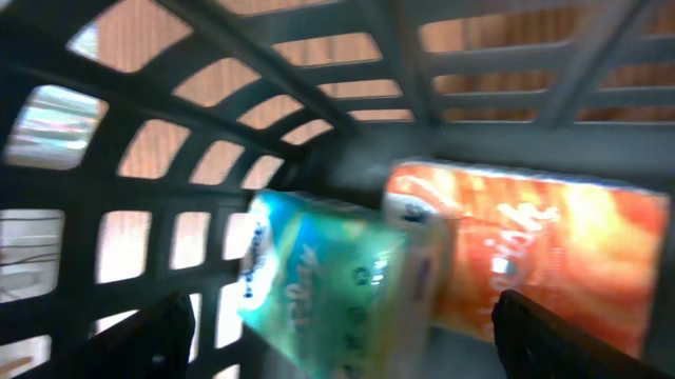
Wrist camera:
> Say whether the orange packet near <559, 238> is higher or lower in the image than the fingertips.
The orange packet near <559, 238> is higher in the image.
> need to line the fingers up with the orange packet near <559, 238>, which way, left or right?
Right, that's it.
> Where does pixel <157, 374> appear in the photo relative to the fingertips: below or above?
In the photo, pixel <157, 374> is below the fingertips.
